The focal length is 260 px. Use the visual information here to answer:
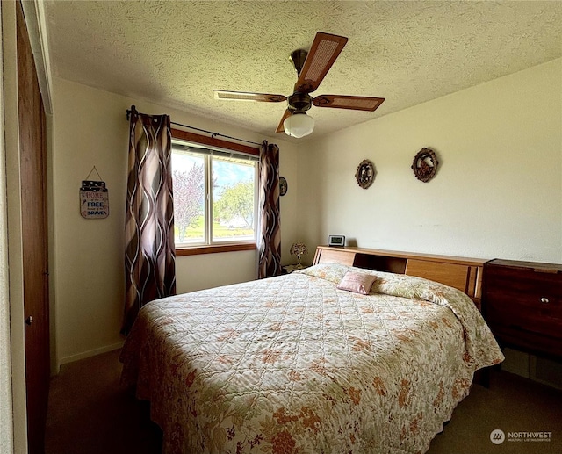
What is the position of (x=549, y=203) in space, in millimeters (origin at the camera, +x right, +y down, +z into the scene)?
(2087, -184, 2016)

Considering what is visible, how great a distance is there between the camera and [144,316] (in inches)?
69.6

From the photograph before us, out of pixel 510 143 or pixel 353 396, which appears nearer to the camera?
pixel 353 396

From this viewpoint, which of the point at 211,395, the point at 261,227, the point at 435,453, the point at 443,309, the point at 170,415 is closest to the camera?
the point at 211,395

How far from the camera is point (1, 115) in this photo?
0.56 metres

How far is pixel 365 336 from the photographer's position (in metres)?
1.39

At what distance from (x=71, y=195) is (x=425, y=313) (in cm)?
302

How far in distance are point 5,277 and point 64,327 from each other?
7.66ft

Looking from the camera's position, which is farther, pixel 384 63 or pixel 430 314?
pixel 384 63

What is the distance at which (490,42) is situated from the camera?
177 cm

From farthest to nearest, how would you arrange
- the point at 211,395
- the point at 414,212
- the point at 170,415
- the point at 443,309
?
the point at 414,212 → the point at 443,309 → the point at 170,415 → the point at 211,395

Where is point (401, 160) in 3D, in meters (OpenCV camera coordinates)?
(1.35, -0.74, 2.89)

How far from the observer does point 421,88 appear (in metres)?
2.40

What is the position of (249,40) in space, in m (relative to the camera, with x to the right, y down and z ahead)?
(-0.21, -1.26, 1.76)

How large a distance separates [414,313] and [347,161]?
7.47 feet

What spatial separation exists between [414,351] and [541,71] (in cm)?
240

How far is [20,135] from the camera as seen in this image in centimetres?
94

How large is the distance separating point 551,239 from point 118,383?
3582mm

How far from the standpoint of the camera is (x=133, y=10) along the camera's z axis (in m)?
1.52

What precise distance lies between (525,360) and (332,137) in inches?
122

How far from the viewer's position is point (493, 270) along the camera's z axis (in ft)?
6.59

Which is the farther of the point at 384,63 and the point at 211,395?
the point at 384,63

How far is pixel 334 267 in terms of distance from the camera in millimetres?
2742
